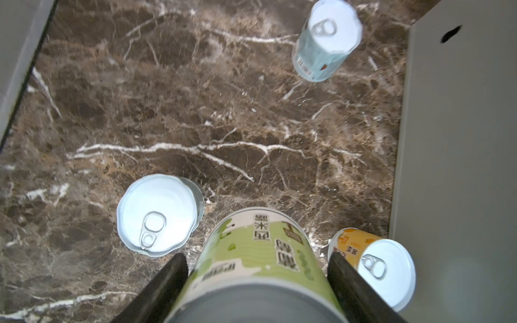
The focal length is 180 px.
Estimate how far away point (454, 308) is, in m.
0.189
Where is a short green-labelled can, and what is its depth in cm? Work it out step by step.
Pixel: (329, 38)
Edges: (302, 29), (350, 52)
Apparent size = sqrt((350 - 302)^2 + (52 - 29)^2) = 53 px
Real size ≈ 6.9 cm
Distance from the camera = focal length * real size / apparent size = 180 * 6.9 / 53 = 23.4 cm
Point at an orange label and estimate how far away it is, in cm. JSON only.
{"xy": [354, 240], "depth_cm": 23.1}
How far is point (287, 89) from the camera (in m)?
0.282
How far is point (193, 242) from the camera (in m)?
0.238
